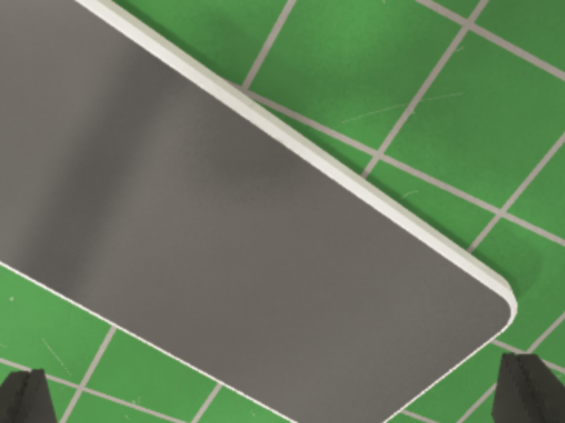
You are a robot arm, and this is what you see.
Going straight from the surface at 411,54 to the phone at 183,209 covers seven centimetres.
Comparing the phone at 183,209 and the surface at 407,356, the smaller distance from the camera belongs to the phone at 183,209.
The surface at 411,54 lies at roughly seventeen centimetres from the camera.
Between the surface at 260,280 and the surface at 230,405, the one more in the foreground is the surface at 260,280.
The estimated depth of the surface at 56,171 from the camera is eighteen centimetres.
